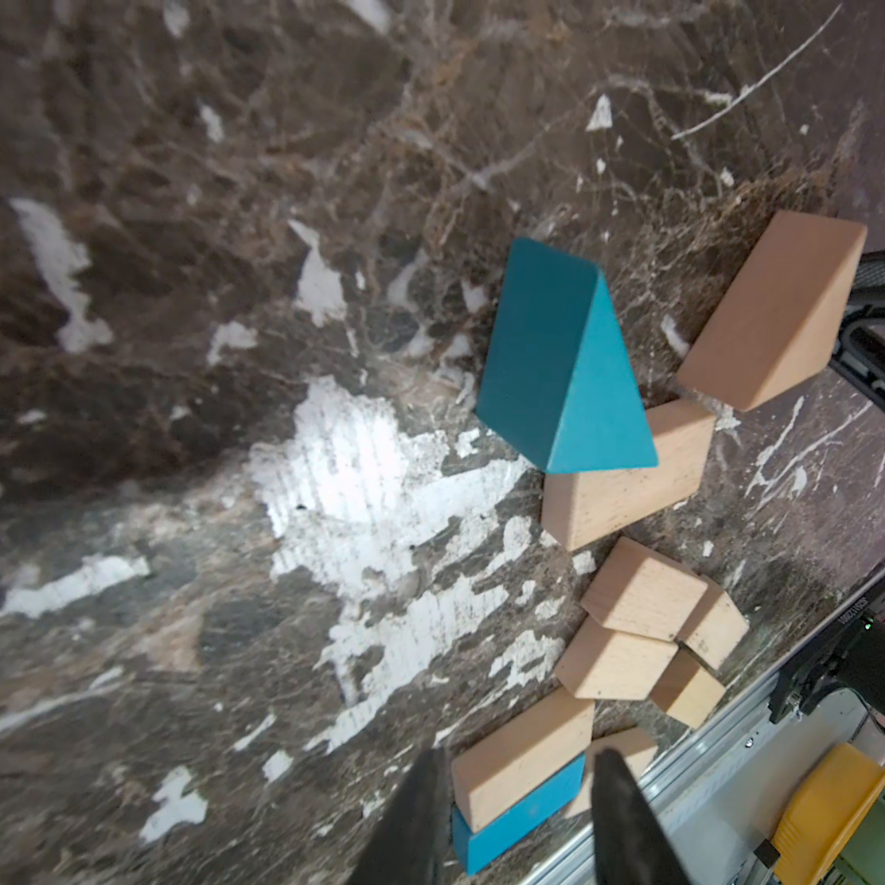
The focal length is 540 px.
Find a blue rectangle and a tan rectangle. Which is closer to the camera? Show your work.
Blue rectangle: pixel (477, 847), depth: about 21.1 cm
Tan rectangle: pixel (594, 502), depth: about 15.4 cm
Compare the depths: 15.4 < 21.1
Closer: tan rectangle
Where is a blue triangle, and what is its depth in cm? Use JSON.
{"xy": [562, 403], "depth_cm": 10.8}
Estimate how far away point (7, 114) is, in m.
0.068
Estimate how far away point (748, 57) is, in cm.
13.5
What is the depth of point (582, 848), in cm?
33.7
